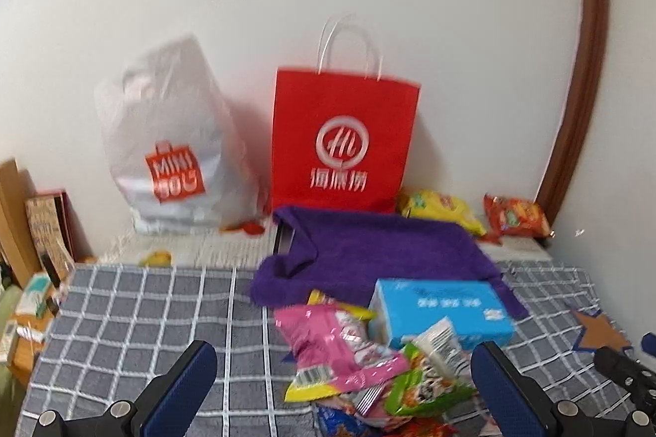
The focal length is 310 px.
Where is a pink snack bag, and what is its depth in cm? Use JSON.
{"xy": [334, 353], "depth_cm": 23.4}
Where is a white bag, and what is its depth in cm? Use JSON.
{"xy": [175, 149], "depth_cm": 38.7}
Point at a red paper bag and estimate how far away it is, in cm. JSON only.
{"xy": [340, 127], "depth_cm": 46.0}
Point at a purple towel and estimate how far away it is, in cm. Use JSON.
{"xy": [340, 253], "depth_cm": 47.6}
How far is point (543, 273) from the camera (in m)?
0.509
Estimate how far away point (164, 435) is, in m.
0.062
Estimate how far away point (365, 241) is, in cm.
51.5
